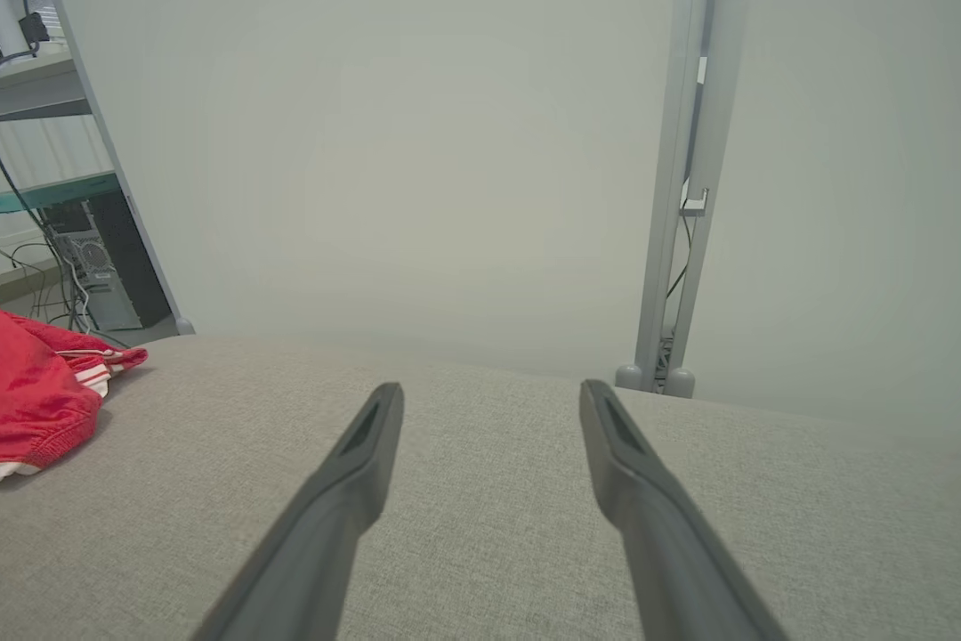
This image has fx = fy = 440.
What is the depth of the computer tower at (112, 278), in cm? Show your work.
Real span ≈ 44.7 cm
Edge pixels: (80, 200), (133, 327)
Apparent span = sqrt((133 - 80)^2 + (327 - 200)^2) = 138 px
Distance from the camera = focal length * real span / apparent span = 440 * 44.7 / 138 = 142.5 cm
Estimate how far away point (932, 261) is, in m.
0.487
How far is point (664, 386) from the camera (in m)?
0.684
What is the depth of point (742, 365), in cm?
63.0
